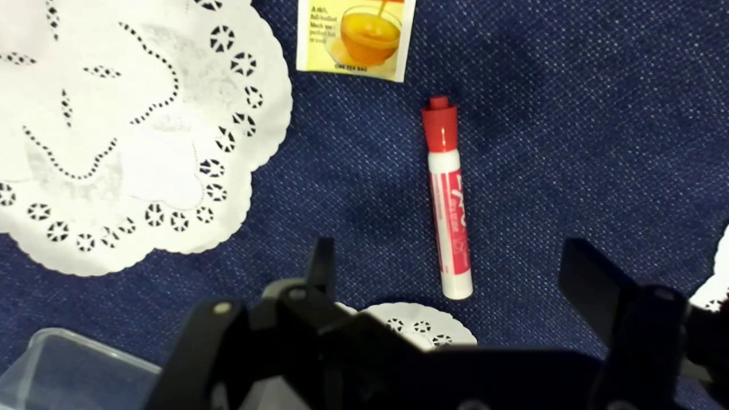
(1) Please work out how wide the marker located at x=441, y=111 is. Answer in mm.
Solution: Probably around 17 mm.
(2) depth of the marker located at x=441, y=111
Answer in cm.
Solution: Roughly 21.0 cm from the viewpoint.
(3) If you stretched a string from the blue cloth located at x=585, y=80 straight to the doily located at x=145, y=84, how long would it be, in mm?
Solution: 230 mm
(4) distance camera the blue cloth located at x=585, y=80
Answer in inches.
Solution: That's 8.5 in.
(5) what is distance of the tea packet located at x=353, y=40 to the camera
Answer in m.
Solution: The camera is 0.209 m from the tea packet located at x=353, y=40.
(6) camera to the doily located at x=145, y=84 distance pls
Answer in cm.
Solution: About 22.1 cm.
